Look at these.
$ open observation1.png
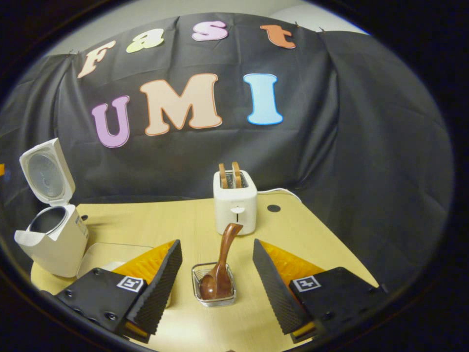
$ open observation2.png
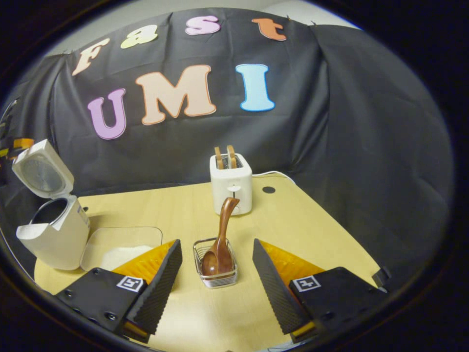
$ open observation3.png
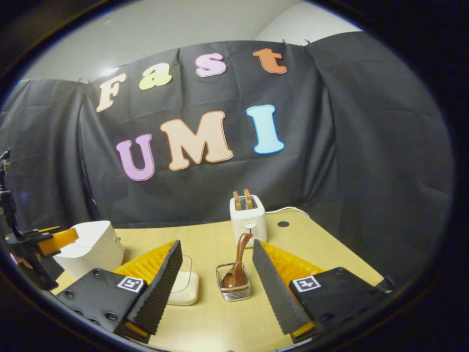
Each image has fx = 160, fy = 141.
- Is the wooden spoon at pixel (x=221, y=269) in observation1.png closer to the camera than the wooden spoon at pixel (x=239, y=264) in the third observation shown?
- yes
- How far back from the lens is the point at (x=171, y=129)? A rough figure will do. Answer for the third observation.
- about 79 centimetres
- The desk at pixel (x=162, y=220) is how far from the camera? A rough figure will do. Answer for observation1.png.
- about 52 centimetres
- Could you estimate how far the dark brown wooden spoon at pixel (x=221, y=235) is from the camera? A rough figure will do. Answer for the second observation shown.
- about 26 centimetres
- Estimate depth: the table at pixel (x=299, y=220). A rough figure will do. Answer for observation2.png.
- about 46 centimetres
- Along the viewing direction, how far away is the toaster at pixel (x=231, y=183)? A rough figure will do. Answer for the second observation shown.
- about 44 centimetres
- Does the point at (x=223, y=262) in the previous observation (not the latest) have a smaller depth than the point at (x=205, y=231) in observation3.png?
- yes
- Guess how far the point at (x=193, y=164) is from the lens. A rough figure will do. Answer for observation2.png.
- about 76 centimetres
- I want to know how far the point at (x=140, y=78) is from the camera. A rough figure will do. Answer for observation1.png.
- about 51 centimetres
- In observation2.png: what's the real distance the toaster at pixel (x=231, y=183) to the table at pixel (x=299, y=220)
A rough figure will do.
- about 26 centimetres
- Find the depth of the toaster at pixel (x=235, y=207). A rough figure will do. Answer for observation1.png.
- about 41 centimetres
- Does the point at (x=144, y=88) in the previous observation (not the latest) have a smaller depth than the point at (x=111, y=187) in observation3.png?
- yes
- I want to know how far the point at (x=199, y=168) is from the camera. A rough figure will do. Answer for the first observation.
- about 73 centimetres
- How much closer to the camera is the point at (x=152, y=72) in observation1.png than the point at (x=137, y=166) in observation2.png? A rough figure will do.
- 19 centimetres
